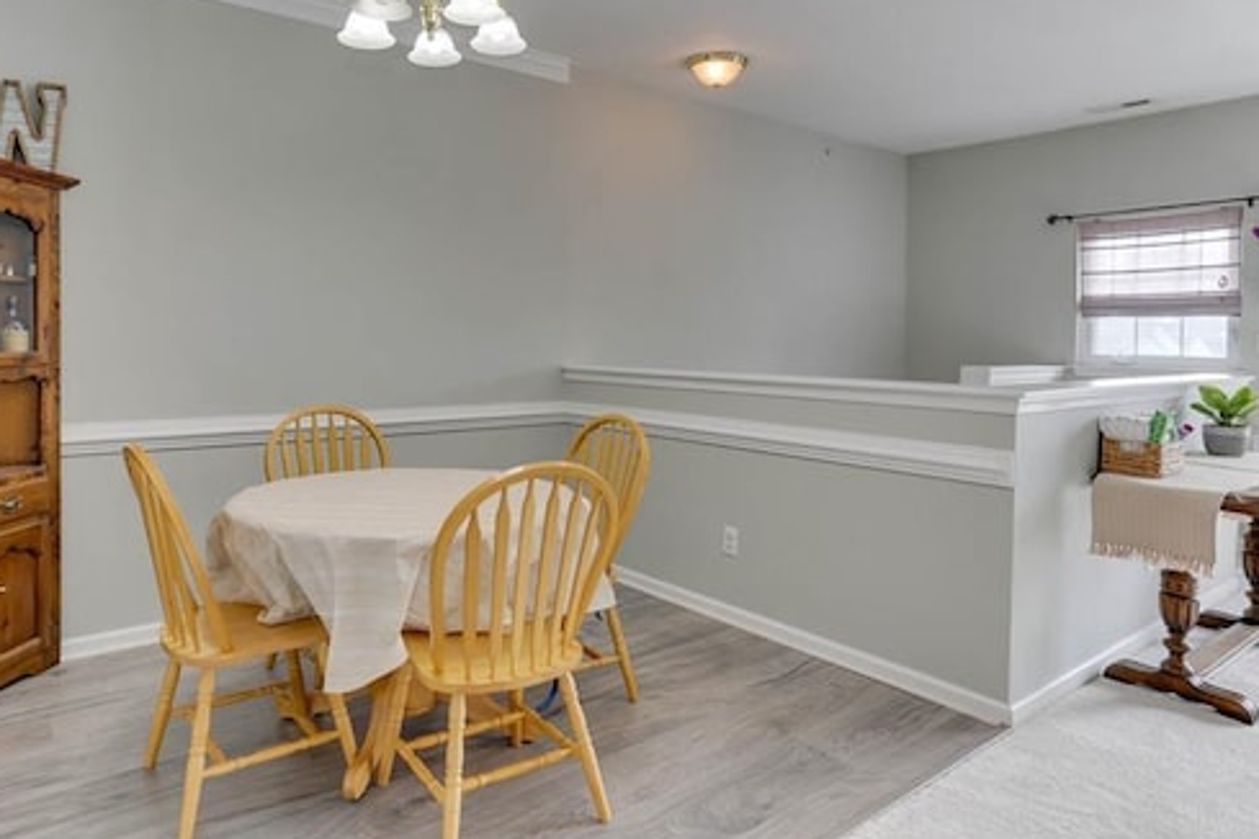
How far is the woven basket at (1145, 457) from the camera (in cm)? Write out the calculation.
Edges: (1098, 454), (1182, 461)
True size: about 28.4 cm
Size in the image = sqrt((1182 - 1098)^2 + (461 - 454)^2) = 84 px
Focal length: about 850 px
Distance = focal length * true size / size in the image = 850 * 28.4 / 84 = 287.4 cm
